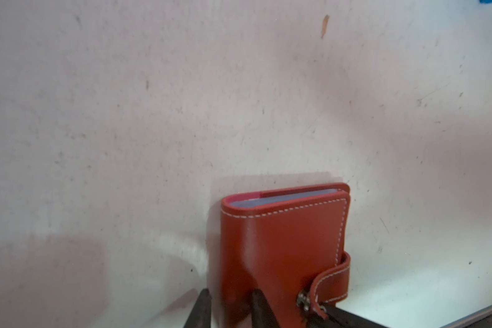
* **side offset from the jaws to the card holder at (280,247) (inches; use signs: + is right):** +0.9
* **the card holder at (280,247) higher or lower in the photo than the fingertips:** higher
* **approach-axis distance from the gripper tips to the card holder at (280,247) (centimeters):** 1.3
